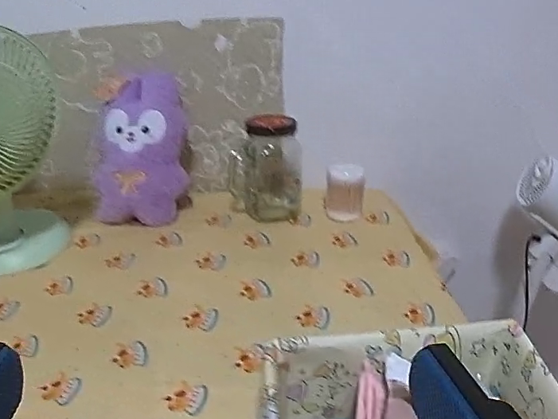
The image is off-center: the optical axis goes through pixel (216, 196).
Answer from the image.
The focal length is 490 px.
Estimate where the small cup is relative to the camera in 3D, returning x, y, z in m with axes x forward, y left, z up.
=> [0.684, -0.186, 0.028]
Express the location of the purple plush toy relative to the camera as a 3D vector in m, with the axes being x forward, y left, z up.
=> [0.687, 0.108, 0.072]
